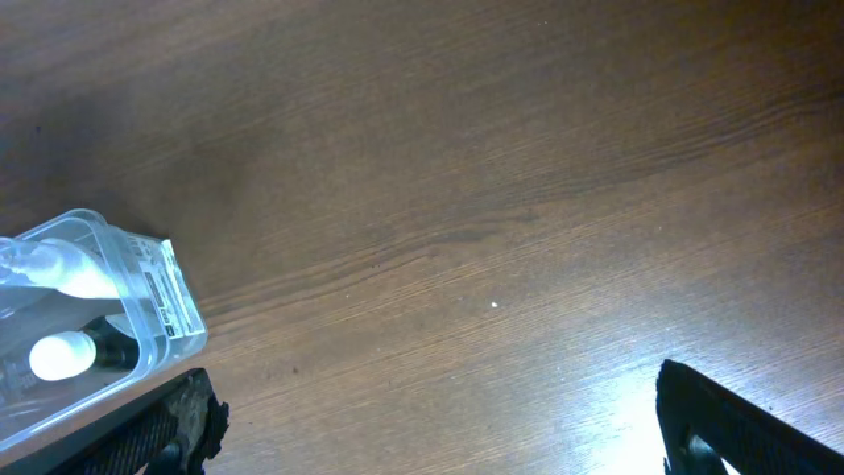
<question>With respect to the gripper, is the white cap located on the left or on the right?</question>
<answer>left</answer>
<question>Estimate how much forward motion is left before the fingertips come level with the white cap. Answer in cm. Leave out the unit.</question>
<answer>15.0</answer>
